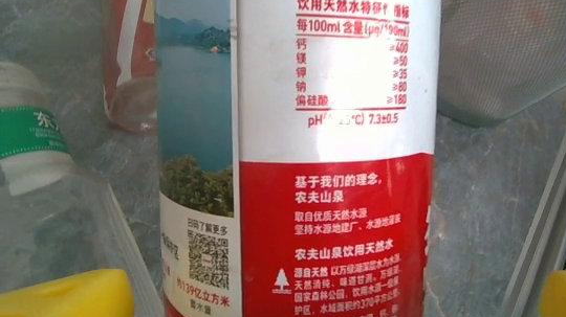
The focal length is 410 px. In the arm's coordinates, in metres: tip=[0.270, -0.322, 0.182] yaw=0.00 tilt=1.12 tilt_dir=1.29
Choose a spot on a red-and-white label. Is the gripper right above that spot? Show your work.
Red-and-white label: at (295, 282)
Where the gripper would land: (335, 289)
Gap right in the picture ≈ -0.017 m
Gap up in the picture ≈ -0.004 m
Picture right, in the arm's axes = (cos(yaw), sin(yaw)) = (cos(0.00), sin(0.00)) = (1.000, 0.000)
Picture up, in the arm's axes = (-sin(yaw), cos(yaw)) = (0.000, 1.000)
Move = gap right × picture right + gap up × picture up = -0.017 × (1.000, 0.000) + (-0.004) × (0.000, 1.000) = (-0.017, -0.004) m
Goal = tip + move = (0.270, -0.322) + (-0.017, -0.004) = (0.253, -0.326) m
Distance to move = √((-0.017)² + (-0.004)²) = 0.017 m
Lined up (within 0.02 m)? 0.017 < 0.02, so yes
